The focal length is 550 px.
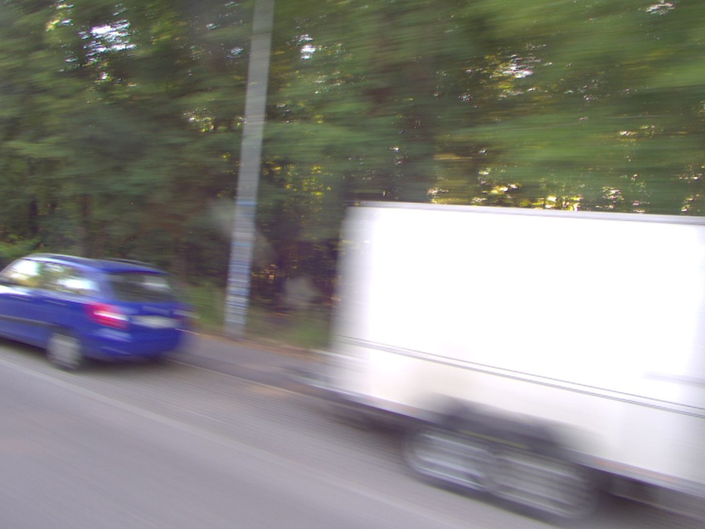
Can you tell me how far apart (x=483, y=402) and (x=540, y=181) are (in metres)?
2.92

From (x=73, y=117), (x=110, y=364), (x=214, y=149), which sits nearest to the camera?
(x=110, y=364)

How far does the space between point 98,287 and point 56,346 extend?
3.50 ft

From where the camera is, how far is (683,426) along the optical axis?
12.6 feet

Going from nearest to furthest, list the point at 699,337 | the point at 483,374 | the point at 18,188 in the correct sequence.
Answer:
1. the point at 699,337
2. the point at 483,374
3. the point at 18,188

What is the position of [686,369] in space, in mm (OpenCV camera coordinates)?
(2407, 730, 3877)

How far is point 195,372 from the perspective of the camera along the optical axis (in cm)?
834

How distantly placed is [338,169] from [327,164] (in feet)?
3.15

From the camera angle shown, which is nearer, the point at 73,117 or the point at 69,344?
the point at 69,344

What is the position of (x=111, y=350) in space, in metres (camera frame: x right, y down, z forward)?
(-3.14, 1.08, 7.19)

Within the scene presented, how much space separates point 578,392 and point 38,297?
7.28 meters

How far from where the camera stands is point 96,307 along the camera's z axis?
727 centimetres

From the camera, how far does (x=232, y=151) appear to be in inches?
477

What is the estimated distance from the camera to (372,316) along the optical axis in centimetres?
533

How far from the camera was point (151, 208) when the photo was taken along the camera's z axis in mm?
13269

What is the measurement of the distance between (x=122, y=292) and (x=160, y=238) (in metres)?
5.71

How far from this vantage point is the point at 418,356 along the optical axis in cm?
500

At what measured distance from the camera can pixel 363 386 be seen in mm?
5302

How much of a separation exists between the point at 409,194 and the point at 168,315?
4.64m

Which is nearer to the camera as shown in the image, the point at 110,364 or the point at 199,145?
the point at 110,364

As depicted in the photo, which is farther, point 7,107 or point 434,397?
point 7,107

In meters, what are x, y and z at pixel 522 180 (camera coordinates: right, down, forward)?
(2.01, -0.95, 6.54)

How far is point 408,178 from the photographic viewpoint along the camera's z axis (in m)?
9.96
